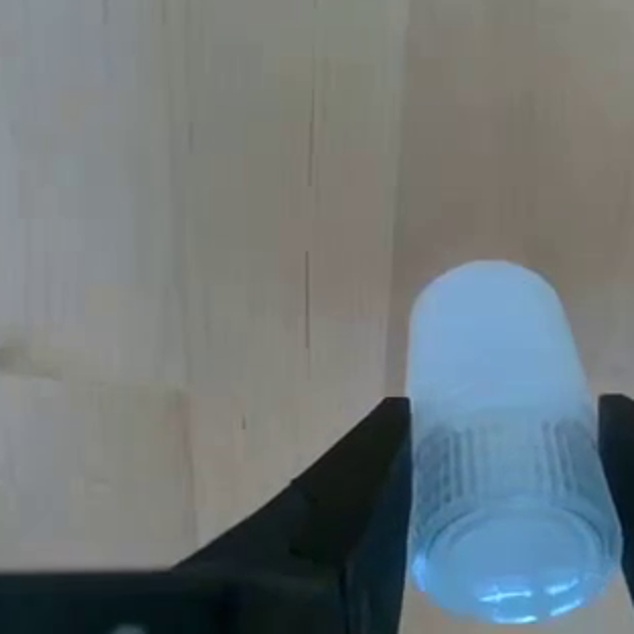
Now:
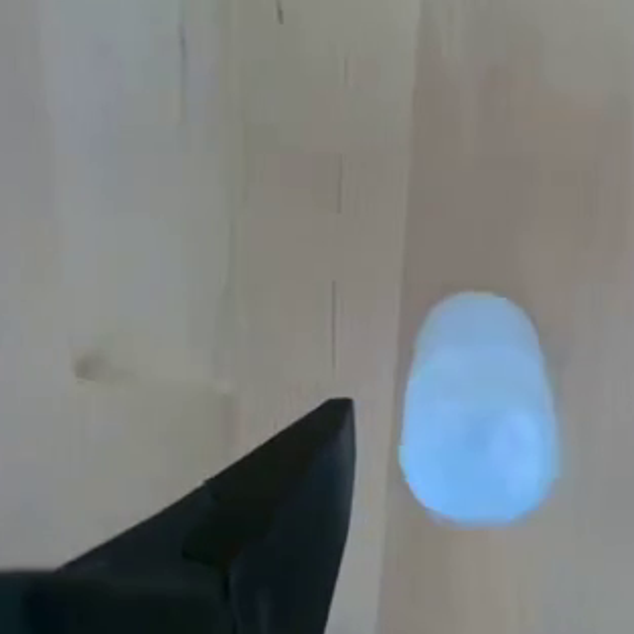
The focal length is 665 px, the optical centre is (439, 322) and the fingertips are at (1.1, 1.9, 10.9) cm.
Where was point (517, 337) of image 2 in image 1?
[547, 316]
